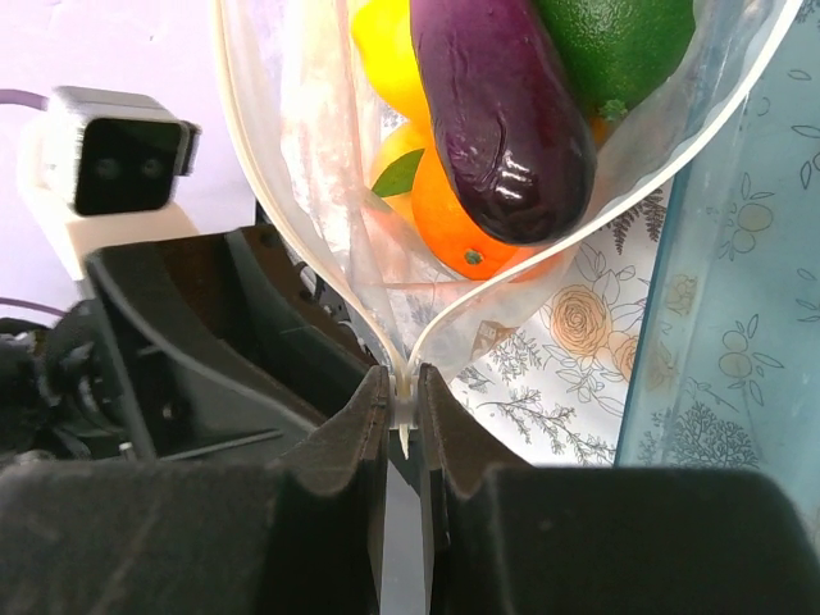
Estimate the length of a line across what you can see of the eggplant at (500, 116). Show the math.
Actual span ≈ 4.0 cm
Edges: (434, 131), (573, 100)
Span in the image = √((573 - 434)² + (131 - 100)²) = 142 px
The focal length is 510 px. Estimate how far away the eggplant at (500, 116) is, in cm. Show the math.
Depth = focal length × actual span / span in the image = 510 × 4.0 / 142 = 14.4 cm
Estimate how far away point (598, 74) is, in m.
0.159
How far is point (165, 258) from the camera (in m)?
0.188
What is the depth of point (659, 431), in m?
0.243
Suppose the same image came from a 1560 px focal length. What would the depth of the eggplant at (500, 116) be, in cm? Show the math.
Depth = focal length × actual span / span in the image = 1560 × 4.0 / 142 = 43.9 cm
